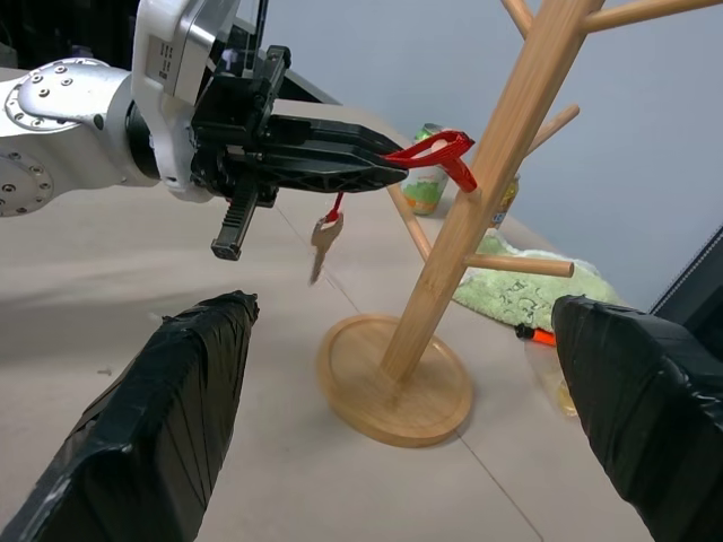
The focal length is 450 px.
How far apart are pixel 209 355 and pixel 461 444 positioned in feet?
1.018

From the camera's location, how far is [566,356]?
95mm

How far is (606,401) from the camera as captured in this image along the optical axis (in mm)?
79

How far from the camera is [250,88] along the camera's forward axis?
205mm

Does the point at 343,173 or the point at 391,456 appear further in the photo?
the point at 391,456

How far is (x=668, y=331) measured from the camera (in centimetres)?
7.2

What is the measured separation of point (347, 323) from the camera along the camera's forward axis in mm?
386

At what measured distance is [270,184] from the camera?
0.232 m

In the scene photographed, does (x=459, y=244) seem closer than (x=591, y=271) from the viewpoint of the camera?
Yes

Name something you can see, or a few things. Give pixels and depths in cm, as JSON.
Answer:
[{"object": "red keychain", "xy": [444, 147], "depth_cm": 21.2}, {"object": "small silver key", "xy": [322, 245], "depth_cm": 28.9}]

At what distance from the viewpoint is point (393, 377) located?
353 mm

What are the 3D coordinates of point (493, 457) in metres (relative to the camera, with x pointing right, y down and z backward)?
(0.106, 0.144, -0.340)

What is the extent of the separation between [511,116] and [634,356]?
0.184 meters

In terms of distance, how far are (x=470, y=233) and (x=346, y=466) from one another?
0.572 ft

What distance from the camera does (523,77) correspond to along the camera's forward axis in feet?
0.716

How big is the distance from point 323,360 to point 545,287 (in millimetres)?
258

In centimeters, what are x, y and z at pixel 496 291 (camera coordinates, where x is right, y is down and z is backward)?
(15.4, 2.3, -48.4)

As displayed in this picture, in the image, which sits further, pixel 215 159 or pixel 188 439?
pixel 215 159
